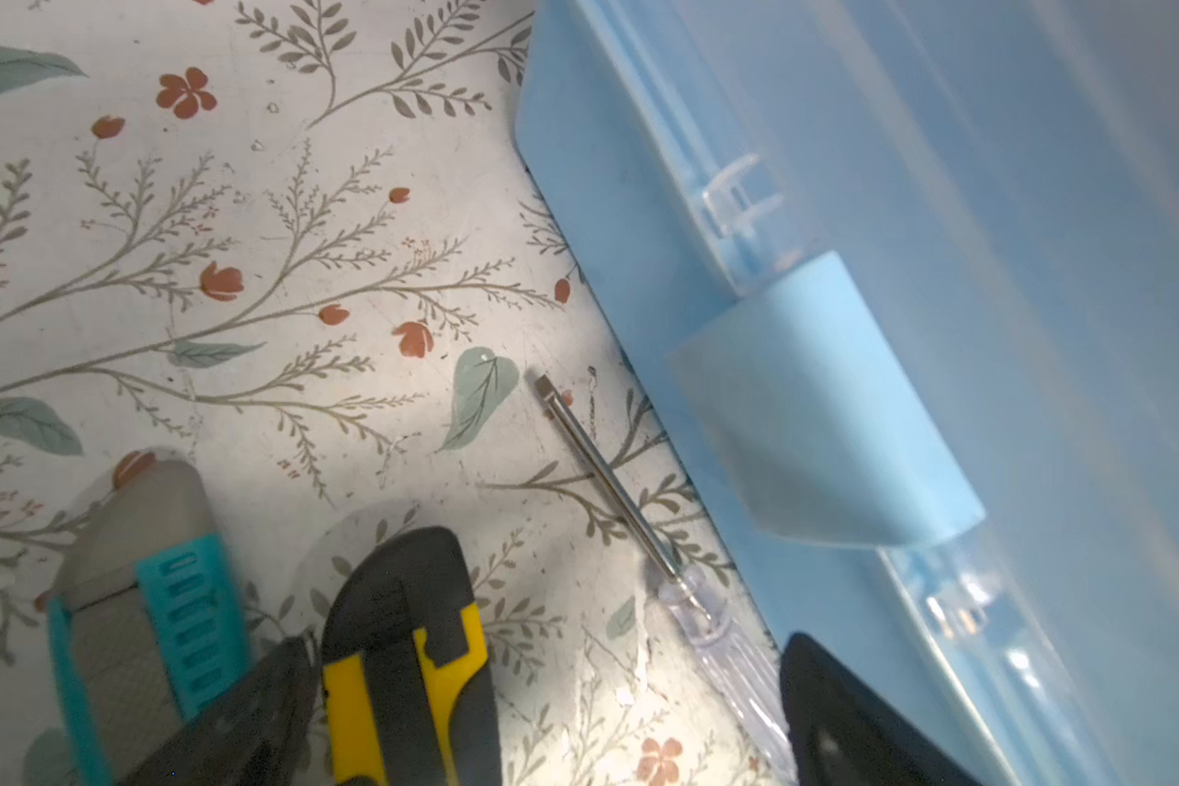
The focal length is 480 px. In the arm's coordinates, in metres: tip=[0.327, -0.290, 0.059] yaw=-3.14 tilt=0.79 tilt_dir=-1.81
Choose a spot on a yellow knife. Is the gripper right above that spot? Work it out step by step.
Yellow knife: at (407, 700)
Going straight down, the gripper lands at: (503, 629)
Error right in the image ≈ -0.025 m
Error up in the image ≈ -0.011 m
Image right, in the arm's axes = (cos(yaw), sin(yaw)) = (cos(-3.14), sin(-3.14)) = (-1.000, -0.002)
Image up, in the arm's axes = (-sin(yaw), cos(yaw)) = (0.002, -1.000)
Move = error right × image right + error up × image up = -0.025 × (-1.000, -0.002) + (-0.011) × (0.002, -1.000) = (0.025, 0.011) m
Goal = tip + move = (0.327, -0.290) + (0.025, 0.011) = (0.352, -0.279) m
Length of the move = √(0.025² + 0.011²) = 0.027 m
Lined up (within 0.02 m)? 0.027 ≥ 0.02, so no
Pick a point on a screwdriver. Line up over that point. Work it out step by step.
Screwdriver: at (605, 480)
Going straight down, the gripper lands at: (503, 629)
Error right in the image ≈ 0.031 m
Error up in the image ≈ 0.040 m
Image right, in the arm's axes = (cos(yaw), sin(yaw)) = (cos(-3.14), sin(-3.14)) = (-1.000, -0.002)
Image up, in the arm's axes = (-sin(yaw), cos(yaw)) = (0.002, -1.000)
Move = error right × image right + error up × image up = 0.031 × (-1.000, -0.002) + 0.040 × (0.002, -1.000) = (-0.031, -0.040) m
Goal = tip + move = (0.327, -0.290) + (-0.031, -0.040) = (0.296, -0.330) m
Length of the move = √((-0.031)² + (-0.040)²) = 0.051 m
Already lined up (within 0.02 m)? 0.051 ≥ 0.02, so no
